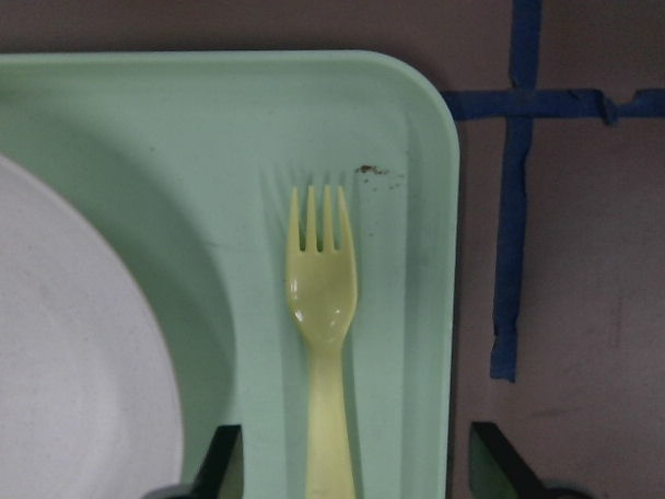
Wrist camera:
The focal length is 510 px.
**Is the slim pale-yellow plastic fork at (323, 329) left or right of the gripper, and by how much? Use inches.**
Roughly 0.4 in to the left.

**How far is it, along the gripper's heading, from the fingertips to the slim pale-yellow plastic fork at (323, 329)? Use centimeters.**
Roughly 2.8 cm ahead of the tips.

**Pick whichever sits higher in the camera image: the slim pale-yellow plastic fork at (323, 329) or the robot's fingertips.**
The slim pale-yellow plastic fork at (323, 329) is higher in the camera image.

